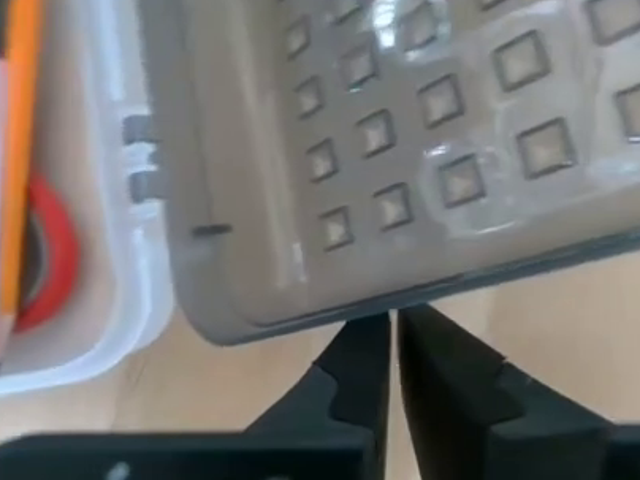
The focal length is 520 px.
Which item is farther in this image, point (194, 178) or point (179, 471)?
point (194, 178)

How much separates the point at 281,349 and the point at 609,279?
9.2 cm

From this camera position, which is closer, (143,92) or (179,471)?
(179,471)

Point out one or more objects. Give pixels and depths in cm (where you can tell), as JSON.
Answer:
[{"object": "red scissors handle", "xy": [49, 263]}, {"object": "orange pencil", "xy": [18, 129]}, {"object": "hinge", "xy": [137, 160], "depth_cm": 11.5}]

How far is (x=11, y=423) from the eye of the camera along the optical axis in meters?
0.149

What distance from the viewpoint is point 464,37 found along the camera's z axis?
3.43 inches

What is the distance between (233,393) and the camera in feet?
0.470

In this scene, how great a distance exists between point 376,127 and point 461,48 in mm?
21

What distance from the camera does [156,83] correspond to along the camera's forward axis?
116 mm

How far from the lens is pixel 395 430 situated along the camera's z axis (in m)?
0.133

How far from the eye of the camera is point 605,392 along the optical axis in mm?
129

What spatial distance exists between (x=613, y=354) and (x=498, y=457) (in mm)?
92

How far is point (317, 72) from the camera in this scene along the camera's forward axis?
10.4 cm

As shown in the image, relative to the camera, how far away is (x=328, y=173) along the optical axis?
0.339 ft

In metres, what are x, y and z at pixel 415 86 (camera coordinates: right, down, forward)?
(0.018, -0.028, 0.092)

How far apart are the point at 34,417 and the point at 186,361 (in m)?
0.047

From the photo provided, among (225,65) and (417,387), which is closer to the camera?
(417,387)

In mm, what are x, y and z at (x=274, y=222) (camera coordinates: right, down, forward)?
(-9, -4, 109)
